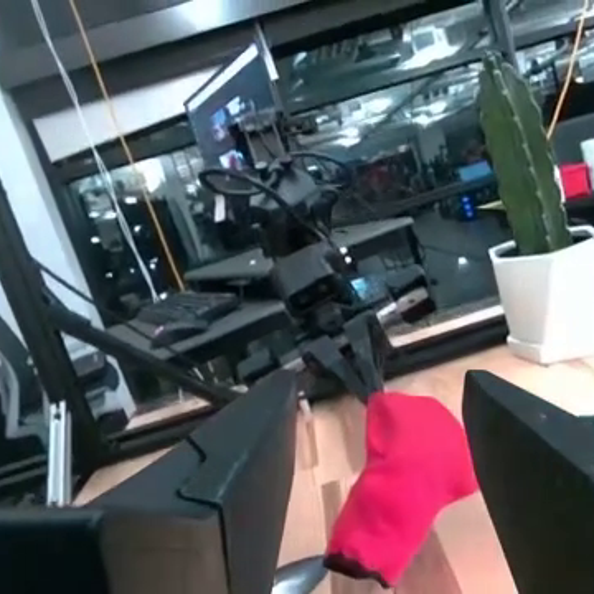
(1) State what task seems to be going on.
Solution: A robot arm seems to be handling a piece of red fabric above a wooden surface.
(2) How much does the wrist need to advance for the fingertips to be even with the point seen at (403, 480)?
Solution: 19.7 cm from the fingertips.
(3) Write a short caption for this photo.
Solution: Robot arms at a workspace by large windows
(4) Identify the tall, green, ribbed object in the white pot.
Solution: It is a cactus.
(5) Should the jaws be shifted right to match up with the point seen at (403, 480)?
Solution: yes
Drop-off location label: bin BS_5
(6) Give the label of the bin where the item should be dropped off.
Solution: The item should be dropped off in bin BS_5.
